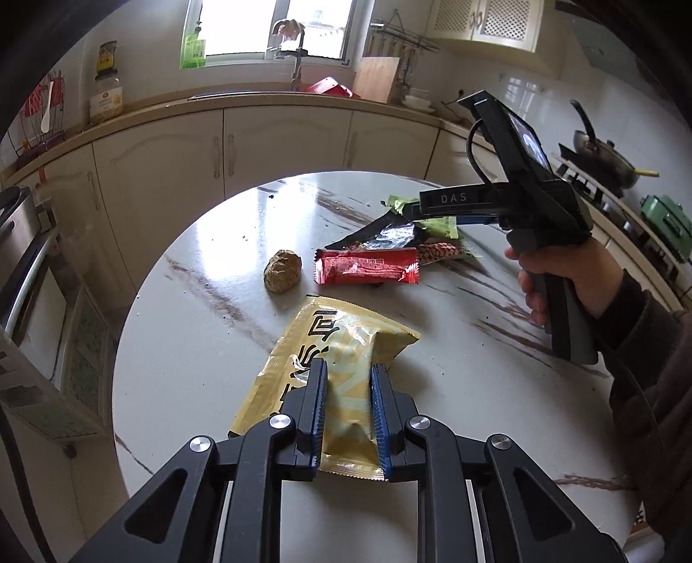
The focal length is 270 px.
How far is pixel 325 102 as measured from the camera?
2.289ft

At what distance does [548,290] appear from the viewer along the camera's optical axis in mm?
177

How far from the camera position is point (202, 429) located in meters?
0.120

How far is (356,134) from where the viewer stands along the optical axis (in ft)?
2.743

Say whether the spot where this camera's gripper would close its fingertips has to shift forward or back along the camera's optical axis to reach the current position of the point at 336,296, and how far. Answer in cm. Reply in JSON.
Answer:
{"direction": "forward", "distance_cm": 7.3}

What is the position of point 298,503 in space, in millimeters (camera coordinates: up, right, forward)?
(-92, -24, 106)

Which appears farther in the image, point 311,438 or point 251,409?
point 251,409

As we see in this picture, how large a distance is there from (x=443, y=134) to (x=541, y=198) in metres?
1.077

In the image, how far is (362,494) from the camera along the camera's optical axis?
11.5 centimetres

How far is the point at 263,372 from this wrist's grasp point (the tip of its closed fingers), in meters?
0.049

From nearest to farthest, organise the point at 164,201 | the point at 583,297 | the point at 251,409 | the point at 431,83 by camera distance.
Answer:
the point at 251,409
the point at 583,297
the point at 164,201
the point at 431,83

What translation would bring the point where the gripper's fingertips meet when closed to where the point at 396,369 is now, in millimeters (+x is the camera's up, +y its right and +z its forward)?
(-3, 30, 39)

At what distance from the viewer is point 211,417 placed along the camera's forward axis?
12.6cm

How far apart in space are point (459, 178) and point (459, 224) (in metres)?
0.843

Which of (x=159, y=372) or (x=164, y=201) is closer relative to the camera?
(x=159, y=372)

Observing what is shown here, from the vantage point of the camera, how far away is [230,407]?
0.133m

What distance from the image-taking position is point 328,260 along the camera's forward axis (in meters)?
0.211

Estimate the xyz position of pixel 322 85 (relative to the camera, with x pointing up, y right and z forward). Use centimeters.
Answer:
(92.7, -11.2, 87.1)

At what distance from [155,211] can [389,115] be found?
2.866 feet

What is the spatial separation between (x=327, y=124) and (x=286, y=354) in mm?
878

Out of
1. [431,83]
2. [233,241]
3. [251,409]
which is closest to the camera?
[251,409]

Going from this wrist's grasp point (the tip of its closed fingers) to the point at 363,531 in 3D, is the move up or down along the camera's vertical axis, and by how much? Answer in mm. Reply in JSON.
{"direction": "down", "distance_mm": 72}

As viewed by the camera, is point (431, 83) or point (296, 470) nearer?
point (296, 470)

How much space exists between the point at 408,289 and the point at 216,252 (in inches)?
6.58

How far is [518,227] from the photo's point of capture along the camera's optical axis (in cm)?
17.5

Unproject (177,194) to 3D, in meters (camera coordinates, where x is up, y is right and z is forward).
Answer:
(0.359, -0.542, 0.693)

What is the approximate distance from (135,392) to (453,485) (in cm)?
16.7
